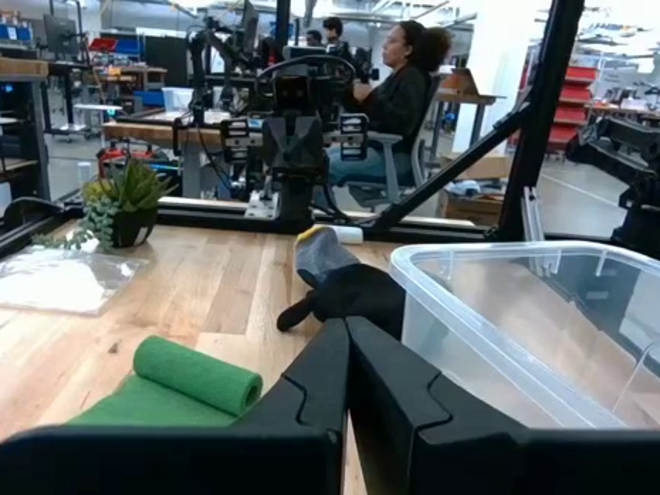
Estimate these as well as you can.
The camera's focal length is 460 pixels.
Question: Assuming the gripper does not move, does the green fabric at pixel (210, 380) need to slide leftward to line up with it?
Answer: No.

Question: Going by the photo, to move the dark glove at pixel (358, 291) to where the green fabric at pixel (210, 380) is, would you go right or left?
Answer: left

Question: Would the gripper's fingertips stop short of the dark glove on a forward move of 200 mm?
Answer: Yes.

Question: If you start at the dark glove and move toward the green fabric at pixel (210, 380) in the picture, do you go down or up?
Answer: down

